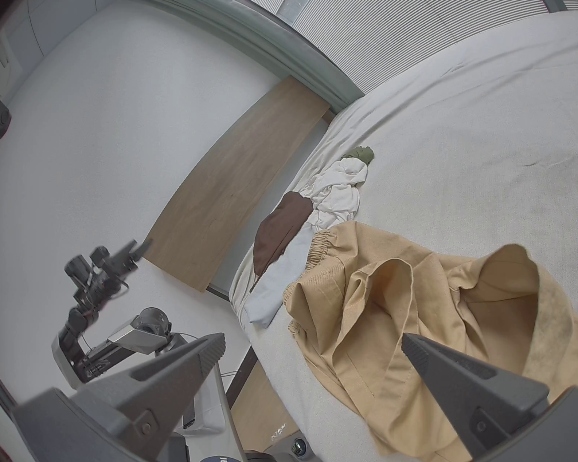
Find the depth of the spot at x=195, y=95. (in cm)
The camera is 99.0cm from the spot at x=195, y=95.

Find the depth of the spot at x=162, y=345. (in cm)
The camera is 33.0cm from the spot at x=162, y=345.

Find the depth of the spot at x=385, y=205. (in cm)
The camera is 33.7cm from the spot at x=385, y=205.

Find the depth of the spot at x=276, y=339. (in cm)
The camera is 38.0cm from the spot at x=276, y=339.

Find the depth of the spot at x=454, y=276. (in cm)
The camera is 12.6cm from the spot at x=454, y=276.

Find the depth of the spot at x=472, y=200. (in cm)
The camera is 18.1cm from the spot at x=472, y=200.

distance the spot at x=276, y=339 and the spot at x=195, y=95
(in cm)
Roughly 136.9cm in a straight line.

Find the distance between the spot at x=321, y=71 and the camera. (in cm)
The camera is 102.4cm from the spot at x=321, y=71.

